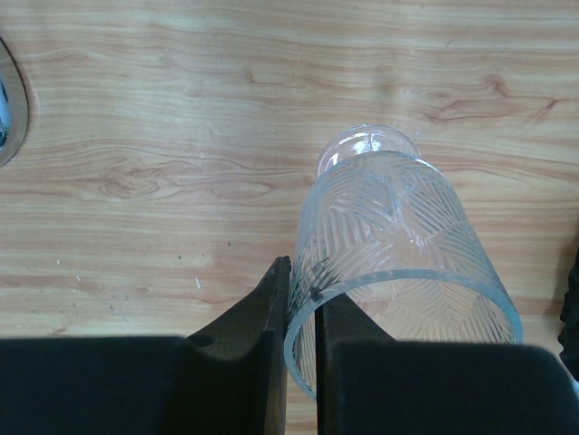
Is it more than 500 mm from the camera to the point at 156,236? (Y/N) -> N.
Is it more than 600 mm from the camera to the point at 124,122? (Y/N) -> N.
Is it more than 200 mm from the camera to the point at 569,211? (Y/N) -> Y.
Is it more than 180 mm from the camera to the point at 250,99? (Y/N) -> Y.
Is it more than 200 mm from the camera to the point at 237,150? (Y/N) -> Y.
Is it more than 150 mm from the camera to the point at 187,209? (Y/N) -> Y.
